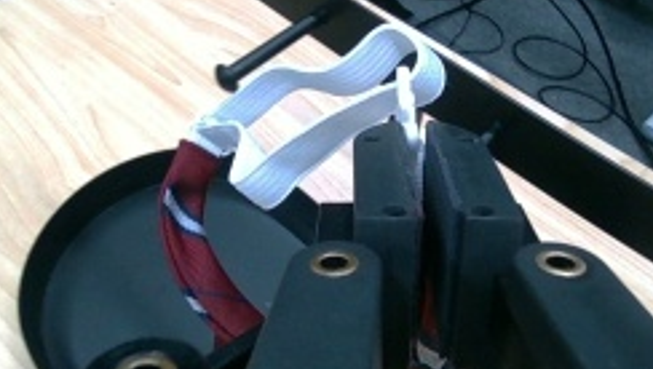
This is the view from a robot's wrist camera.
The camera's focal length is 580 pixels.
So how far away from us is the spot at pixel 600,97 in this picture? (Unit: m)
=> The z-distance from the camera to the spot at pixel 600,97 is 1.373 m.
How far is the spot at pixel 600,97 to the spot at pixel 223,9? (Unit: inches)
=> distance from the spot at pixel 600,97 to the spot at pixel 223,9 is roughly 46.1 in
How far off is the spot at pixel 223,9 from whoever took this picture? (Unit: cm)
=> Along the camera's viewing axis, the spot at pixel 223,9 is 48.3 cm out.
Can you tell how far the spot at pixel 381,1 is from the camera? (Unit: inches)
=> The spot at pixel 381,1 sits 59.3 in from the camera.
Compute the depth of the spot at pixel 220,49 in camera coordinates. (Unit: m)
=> Relative to the camera, the spot at pixel 220,49 sits at a depth of 0.452 m.
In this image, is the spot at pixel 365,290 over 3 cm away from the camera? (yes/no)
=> Yes.
